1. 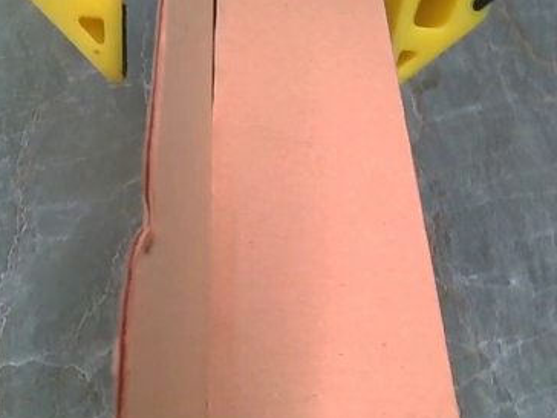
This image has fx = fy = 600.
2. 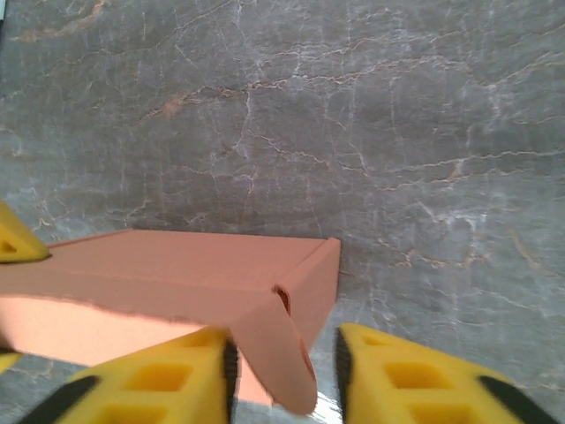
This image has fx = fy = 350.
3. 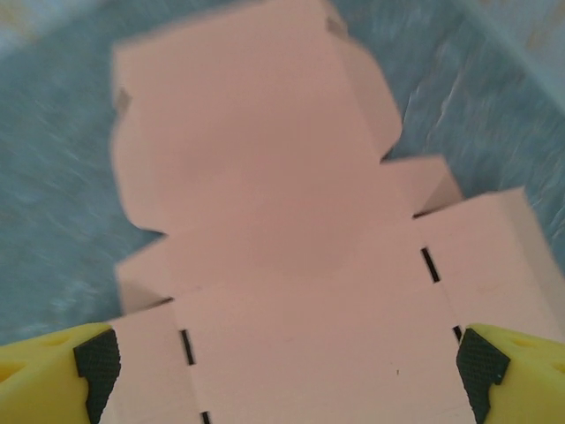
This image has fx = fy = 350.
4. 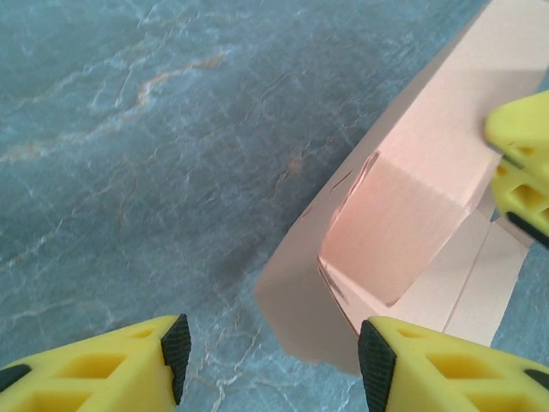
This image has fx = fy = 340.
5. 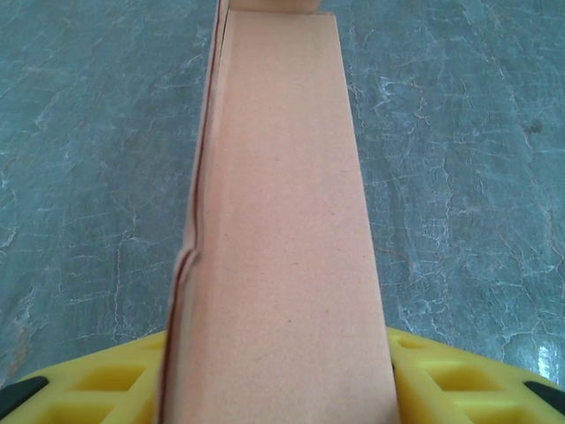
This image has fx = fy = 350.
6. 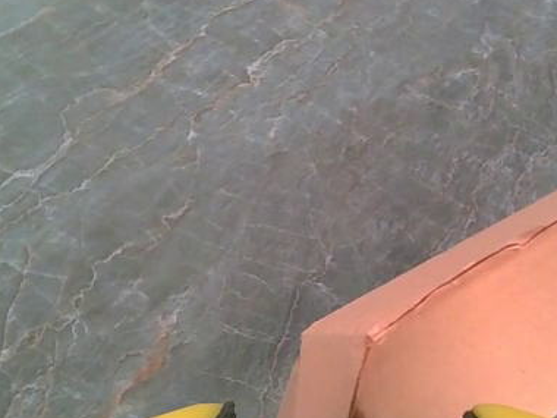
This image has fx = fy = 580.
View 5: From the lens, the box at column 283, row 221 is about 8 cm away.
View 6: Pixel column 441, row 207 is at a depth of 27 cm.
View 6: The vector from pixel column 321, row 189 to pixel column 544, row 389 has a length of 16 cm.
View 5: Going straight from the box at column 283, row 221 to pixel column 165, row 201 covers 14 cm.
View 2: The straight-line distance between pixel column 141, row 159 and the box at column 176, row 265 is 14 cm.
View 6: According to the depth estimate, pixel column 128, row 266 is 25 cm from the camera.
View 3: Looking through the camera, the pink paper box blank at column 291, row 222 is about 21 cm away.
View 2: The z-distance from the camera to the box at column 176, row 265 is 15 cm.
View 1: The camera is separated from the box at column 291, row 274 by 9 cm.
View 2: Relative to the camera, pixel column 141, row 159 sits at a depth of 26 cm.
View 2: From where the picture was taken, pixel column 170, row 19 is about 25 cm away.
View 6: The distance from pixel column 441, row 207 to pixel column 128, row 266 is 14 cm.
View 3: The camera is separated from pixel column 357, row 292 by 19 cm.
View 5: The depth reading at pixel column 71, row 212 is 20 cm.
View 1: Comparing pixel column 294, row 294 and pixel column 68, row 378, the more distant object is pixel column 68, row 378.
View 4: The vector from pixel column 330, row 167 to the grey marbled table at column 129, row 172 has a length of 15 cm.
